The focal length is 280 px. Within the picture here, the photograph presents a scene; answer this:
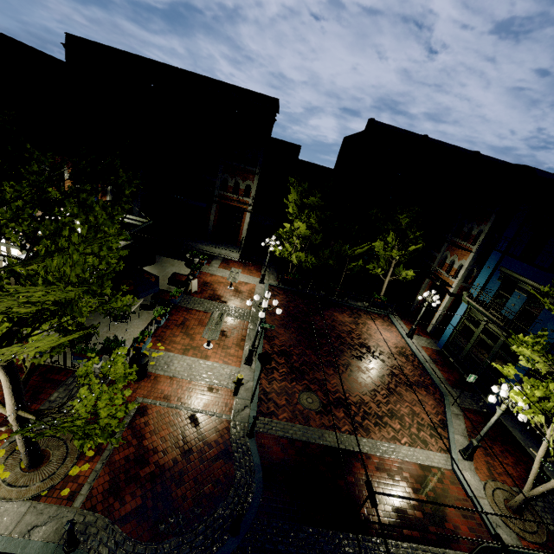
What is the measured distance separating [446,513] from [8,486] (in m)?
12.2

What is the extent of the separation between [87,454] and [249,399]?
517cm

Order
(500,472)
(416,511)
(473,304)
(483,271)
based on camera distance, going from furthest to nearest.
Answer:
(483,271) > (473,304) > (500,472) > (416,511)

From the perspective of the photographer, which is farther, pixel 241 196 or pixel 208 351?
pixel 241 196

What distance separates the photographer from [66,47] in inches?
772

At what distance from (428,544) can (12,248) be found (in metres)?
17.8

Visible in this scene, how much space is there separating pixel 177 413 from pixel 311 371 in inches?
250

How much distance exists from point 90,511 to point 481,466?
13.2 meters

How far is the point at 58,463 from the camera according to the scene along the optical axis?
7207 millimetres

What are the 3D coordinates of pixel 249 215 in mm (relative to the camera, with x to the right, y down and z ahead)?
(-2379, -5325, 24172)

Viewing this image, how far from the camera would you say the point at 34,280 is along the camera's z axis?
3.92m

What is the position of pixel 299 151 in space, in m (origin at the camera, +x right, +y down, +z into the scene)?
(2.30, -13.14, 28.91)

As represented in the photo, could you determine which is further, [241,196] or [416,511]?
[241,196]

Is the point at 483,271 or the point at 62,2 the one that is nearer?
the point at 483,271

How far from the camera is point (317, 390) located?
40.2 ft

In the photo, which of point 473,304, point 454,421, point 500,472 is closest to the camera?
point 500,472

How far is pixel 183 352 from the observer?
12039mm

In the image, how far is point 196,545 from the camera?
656cm

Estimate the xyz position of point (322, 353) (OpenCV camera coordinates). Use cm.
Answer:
(244, 412, 1488)

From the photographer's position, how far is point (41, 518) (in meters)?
6.21

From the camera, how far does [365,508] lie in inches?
328

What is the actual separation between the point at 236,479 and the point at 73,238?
8.01 meters

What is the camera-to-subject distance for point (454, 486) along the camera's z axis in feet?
32.2
